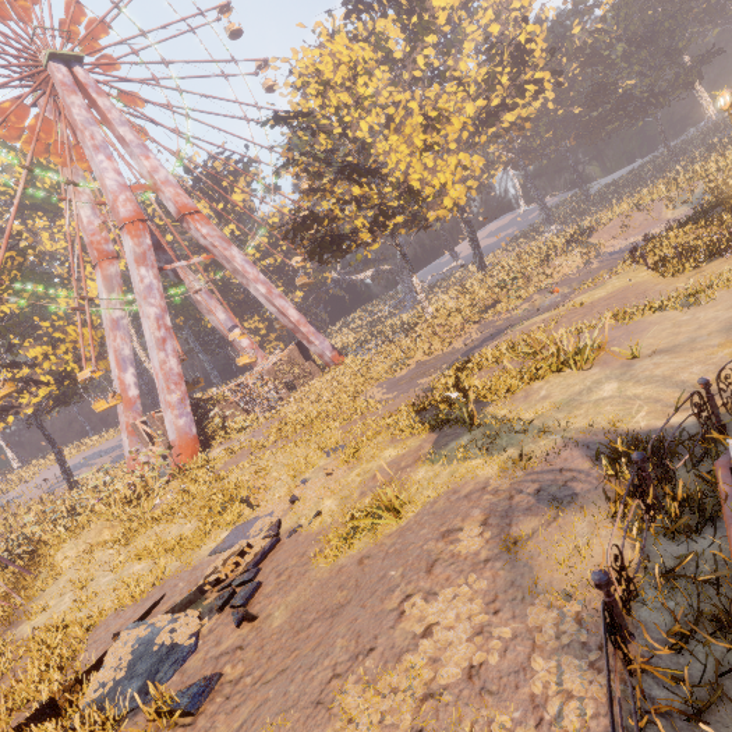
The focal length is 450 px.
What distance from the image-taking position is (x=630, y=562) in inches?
181

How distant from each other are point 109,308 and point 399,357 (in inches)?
799

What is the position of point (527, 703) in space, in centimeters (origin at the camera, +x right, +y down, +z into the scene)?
(145, 301, 378)

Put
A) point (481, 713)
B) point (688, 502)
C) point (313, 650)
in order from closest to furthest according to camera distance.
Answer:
point (481, 713) < point (688, 502) < point (313, 650)

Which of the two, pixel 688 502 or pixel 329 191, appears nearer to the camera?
pixel 688 502

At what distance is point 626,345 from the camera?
11.3 metres

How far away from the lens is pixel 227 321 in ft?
131

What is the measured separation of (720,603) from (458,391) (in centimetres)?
993

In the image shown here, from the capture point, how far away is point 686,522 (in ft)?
15.9

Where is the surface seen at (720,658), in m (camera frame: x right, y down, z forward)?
(2.87, 2.37, 3.36)

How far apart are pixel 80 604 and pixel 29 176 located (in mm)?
60090

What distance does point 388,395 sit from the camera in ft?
73.0

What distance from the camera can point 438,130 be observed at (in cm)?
2835

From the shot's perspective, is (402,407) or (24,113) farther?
(24,113)

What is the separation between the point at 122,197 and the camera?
3004cm

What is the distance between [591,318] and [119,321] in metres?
31.6

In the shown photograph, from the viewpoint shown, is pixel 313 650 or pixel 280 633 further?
pixel 280 633

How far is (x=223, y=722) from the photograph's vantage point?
5897 mm

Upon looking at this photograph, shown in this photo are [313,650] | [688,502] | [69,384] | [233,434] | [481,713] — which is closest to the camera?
[481,713]

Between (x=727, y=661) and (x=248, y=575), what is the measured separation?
28.1 ft

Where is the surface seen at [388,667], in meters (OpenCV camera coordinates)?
(0.27, 3.46, 4.97)

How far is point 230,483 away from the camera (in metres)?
16.6

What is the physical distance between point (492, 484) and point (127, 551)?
14595 mm
